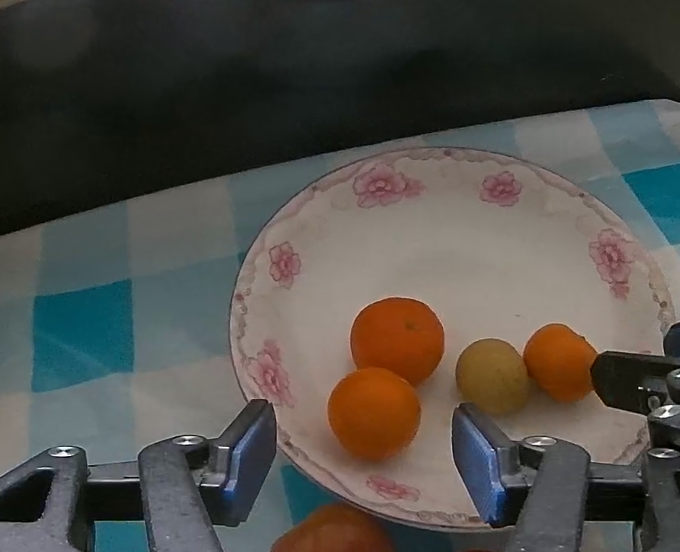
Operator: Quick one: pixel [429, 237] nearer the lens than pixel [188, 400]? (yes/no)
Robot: No
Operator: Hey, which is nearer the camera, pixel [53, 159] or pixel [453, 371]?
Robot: Pixel [453, 371]
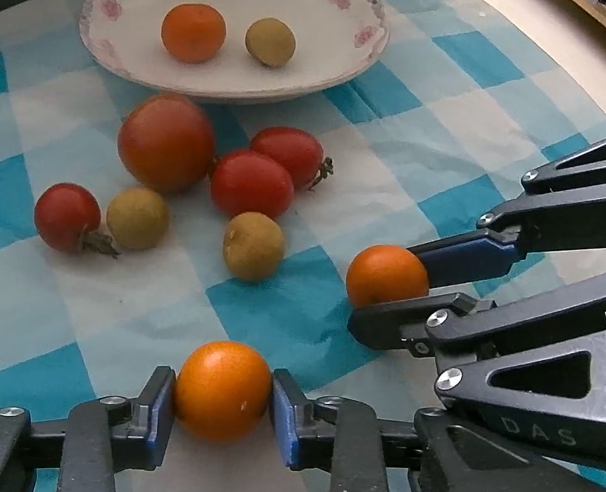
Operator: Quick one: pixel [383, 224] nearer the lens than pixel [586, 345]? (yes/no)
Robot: No
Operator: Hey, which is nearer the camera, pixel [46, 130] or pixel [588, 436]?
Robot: Pixel [588, 436]
